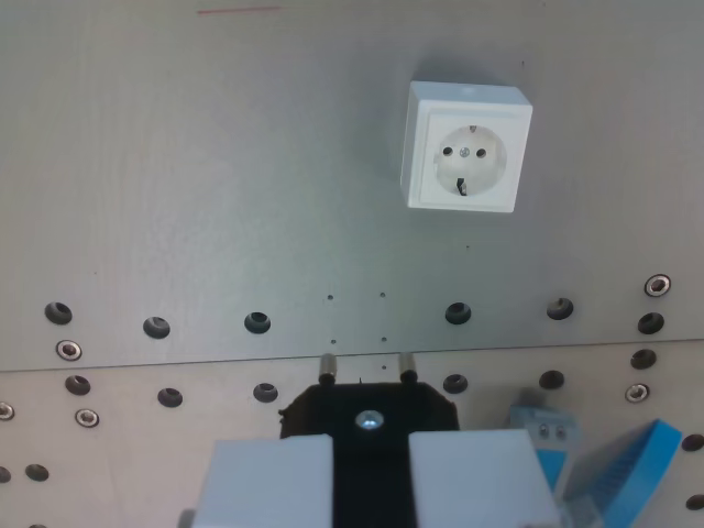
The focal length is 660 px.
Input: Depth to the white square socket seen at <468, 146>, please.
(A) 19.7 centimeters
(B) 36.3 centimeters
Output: B
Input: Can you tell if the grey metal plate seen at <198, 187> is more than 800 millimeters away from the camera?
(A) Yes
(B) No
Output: B
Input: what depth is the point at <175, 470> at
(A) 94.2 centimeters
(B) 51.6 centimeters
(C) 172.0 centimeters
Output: B
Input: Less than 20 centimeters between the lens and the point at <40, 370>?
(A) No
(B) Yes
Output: A
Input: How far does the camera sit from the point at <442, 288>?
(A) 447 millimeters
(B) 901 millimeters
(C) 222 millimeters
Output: A
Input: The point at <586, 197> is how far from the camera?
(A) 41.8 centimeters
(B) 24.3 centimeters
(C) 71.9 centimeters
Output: A
